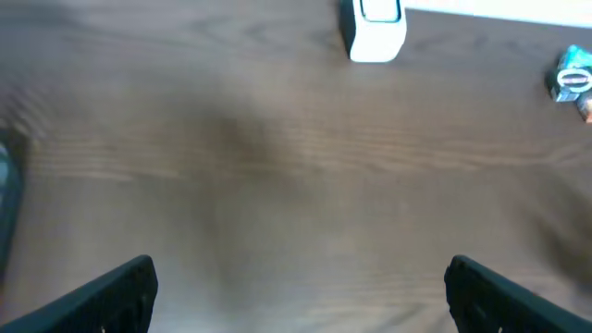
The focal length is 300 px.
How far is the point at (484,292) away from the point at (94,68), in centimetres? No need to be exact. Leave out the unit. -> 50
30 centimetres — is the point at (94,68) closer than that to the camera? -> No.
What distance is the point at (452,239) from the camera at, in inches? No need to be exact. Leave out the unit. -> 16
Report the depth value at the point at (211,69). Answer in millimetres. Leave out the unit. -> 451
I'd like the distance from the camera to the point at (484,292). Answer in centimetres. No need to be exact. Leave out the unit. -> 7
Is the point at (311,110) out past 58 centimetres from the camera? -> No.
